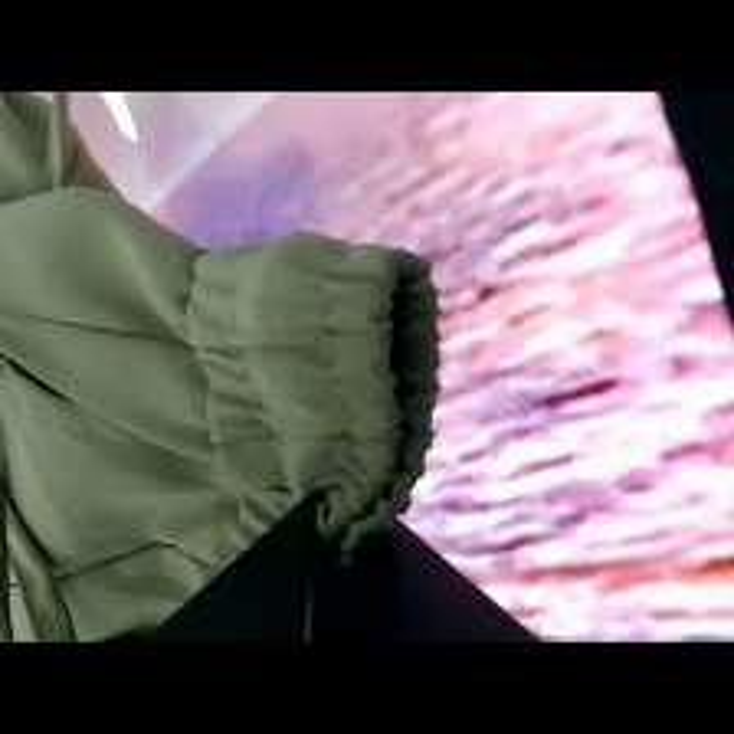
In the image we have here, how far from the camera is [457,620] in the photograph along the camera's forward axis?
0.353 feet

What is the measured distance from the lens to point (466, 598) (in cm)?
11.6

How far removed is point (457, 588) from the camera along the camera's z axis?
0.392ft

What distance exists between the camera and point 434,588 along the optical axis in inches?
4.67

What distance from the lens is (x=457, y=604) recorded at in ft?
0.371
